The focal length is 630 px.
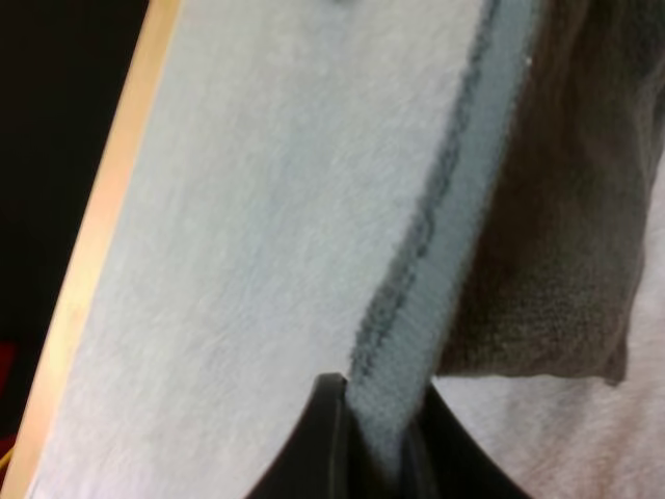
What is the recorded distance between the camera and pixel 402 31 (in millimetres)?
474

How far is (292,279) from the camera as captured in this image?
1.657 ft

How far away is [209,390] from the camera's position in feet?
1.773

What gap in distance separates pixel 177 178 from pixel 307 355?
224 millimetres

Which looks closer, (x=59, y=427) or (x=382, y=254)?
(x=382, y=254)

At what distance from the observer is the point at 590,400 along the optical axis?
37.2 centimetres

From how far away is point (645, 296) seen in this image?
361 millimetres

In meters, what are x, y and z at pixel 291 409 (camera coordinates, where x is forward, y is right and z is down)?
(0.491, -0.042, 0.115)

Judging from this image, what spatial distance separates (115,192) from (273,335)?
10.12 inches

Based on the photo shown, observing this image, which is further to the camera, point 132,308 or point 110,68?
point 110,68

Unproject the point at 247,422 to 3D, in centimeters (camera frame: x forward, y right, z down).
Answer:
(51.3, -7.9, 13.1)

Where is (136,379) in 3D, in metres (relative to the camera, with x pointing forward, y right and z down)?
(0.593, -0.194, 0.111)

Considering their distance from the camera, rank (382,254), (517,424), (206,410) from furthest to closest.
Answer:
(206,410), (382,254), (517,424)

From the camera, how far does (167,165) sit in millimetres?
604

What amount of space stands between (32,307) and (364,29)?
72.7cm

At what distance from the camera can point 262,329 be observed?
1.693 ft

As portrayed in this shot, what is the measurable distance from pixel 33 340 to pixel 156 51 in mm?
566

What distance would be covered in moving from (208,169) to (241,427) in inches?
9.00

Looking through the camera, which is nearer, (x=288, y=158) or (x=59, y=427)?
(x=288, y=158)

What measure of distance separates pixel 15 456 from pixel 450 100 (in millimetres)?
594

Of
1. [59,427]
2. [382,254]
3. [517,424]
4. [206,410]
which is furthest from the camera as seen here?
[59,427]

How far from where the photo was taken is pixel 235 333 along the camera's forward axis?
53.2 cm

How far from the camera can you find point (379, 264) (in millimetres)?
461
